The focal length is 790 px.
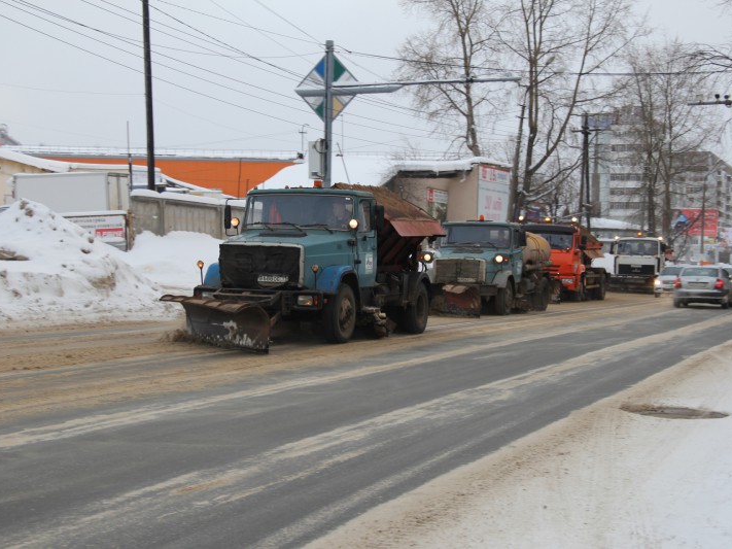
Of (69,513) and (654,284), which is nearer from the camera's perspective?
(69,513)

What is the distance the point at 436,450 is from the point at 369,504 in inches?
57.7

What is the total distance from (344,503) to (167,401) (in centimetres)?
343

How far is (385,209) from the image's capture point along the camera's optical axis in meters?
15.1

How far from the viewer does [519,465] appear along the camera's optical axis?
6012mm

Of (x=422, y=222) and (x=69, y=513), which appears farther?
(x=422, y=222)

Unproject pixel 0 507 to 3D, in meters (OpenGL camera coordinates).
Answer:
(-2.16, -1.38, -4.68)

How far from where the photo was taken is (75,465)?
5.57m

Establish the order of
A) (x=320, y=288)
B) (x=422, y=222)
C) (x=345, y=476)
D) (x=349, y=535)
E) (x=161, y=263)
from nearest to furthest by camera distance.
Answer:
(x=349, y=535), (x=345, y=476), (x=320, y=288), (x=422, y=222), (x=161, y=263)

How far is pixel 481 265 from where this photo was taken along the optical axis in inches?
817

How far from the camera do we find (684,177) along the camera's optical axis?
62.8 m

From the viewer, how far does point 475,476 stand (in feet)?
18.7

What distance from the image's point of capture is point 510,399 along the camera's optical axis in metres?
8.68

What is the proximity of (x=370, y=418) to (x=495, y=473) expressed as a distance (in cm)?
193

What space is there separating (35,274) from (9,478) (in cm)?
1257

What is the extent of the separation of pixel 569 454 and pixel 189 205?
2794 cm

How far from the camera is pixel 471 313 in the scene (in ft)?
67.1

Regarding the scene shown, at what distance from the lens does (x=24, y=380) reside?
349 inches

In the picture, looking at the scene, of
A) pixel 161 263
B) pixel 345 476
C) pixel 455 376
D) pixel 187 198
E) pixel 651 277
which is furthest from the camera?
pixel 651 277

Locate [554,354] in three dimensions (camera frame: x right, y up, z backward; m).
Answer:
(3.03, -1.29, -12.61)

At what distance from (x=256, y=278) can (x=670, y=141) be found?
51.4 m

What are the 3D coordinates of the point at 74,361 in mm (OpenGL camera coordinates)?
(-3841, -1140, -10406)

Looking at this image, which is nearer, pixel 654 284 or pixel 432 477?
pixel 432 477
